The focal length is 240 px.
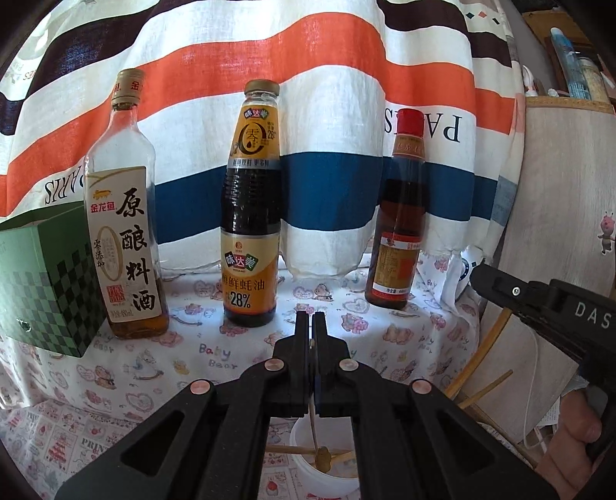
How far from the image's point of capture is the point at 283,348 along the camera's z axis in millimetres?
93

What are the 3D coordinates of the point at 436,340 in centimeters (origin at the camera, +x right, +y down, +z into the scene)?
(17.6, 11.4, 27.2)

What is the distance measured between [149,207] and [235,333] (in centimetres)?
14.5

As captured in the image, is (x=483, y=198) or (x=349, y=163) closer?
(x=349, y=163)

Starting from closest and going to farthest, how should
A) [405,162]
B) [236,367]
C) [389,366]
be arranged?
[236,367] < [405,162] < [389,366]

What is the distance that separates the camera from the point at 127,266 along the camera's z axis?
162 mm

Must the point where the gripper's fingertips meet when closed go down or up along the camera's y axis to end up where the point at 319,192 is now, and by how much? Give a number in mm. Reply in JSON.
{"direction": "up", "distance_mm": 87}

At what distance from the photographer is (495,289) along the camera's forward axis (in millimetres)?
110

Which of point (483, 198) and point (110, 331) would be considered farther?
point (483, 198)

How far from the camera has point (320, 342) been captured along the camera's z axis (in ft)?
0.313

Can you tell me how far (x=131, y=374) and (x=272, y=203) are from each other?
23.0 cm

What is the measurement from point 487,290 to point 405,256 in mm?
154

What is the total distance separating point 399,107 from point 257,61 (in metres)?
0.181

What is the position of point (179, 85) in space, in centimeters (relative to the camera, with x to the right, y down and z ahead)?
(-12.2, -16.6, 15.9)

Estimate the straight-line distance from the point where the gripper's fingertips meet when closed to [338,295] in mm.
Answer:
191

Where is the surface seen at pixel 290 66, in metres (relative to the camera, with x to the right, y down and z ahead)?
(-0.015, -0.174, 0.165)

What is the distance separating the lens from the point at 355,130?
16.9 centimetres

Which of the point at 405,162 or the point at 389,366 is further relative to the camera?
the point at 389,366

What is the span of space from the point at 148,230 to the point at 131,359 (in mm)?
130

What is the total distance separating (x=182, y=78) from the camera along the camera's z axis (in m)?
0.155

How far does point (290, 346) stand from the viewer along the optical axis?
0.093 m

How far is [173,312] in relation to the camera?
234 mm

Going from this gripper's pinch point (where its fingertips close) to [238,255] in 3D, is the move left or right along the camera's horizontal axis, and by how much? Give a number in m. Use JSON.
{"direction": "left", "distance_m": 0.061}

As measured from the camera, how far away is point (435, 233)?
0.265 meters

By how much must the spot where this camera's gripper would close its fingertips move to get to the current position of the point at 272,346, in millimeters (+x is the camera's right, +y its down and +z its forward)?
(-32, 51, 82)

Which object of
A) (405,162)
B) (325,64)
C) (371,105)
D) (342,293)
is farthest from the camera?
(342,293)

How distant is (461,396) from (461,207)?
1.083 feet
